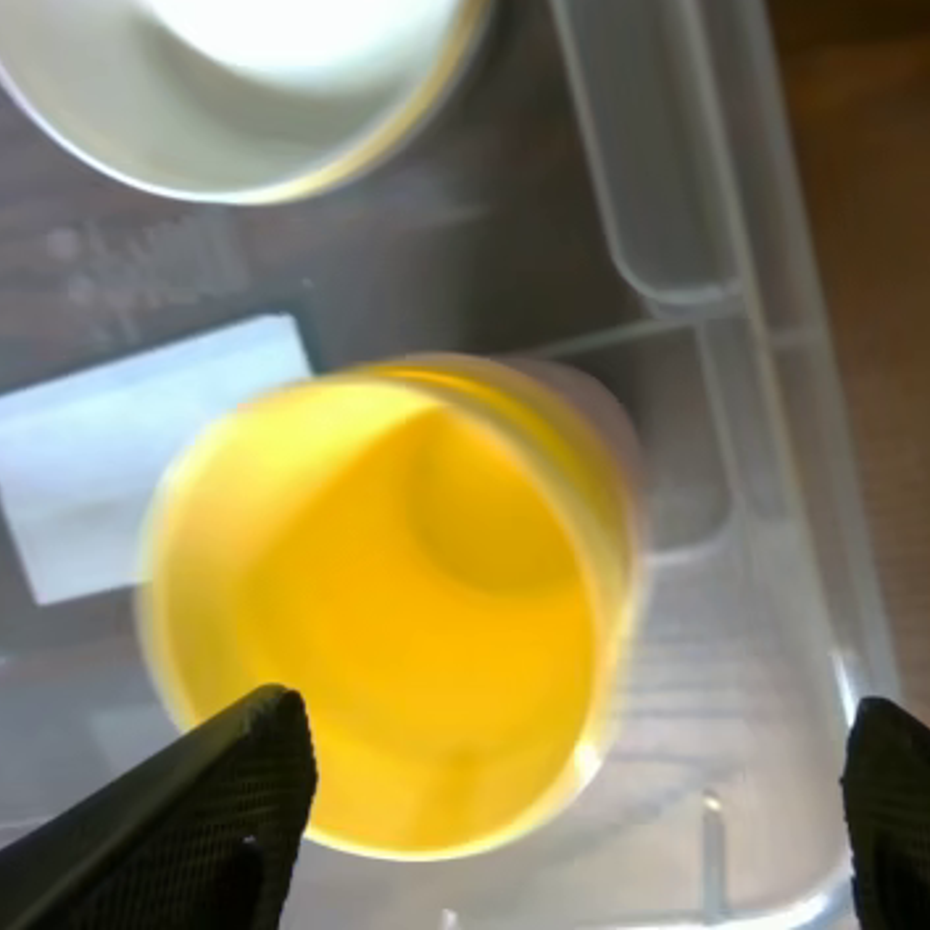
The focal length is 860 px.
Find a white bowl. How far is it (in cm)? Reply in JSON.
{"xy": [209, 111], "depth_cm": 21.3}
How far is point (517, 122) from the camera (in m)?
0.23
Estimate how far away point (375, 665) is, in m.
0.17
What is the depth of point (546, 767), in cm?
15.0
